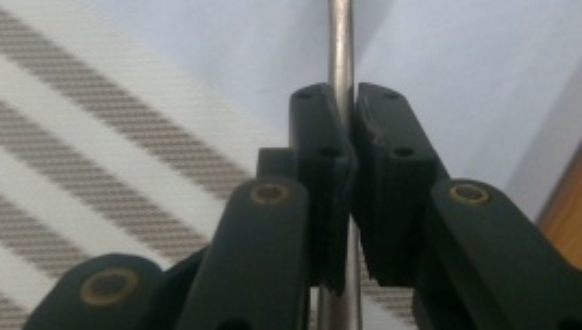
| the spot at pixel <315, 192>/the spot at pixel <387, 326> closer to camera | the spot at pixel <315, 192> |
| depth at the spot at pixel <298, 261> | 6.3 cm |
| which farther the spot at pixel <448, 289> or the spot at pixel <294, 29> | the spot at pixel <294, 29> |
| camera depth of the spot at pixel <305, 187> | 8.0 cm |
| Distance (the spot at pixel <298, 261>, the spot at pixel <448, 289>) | 2.9 cm |
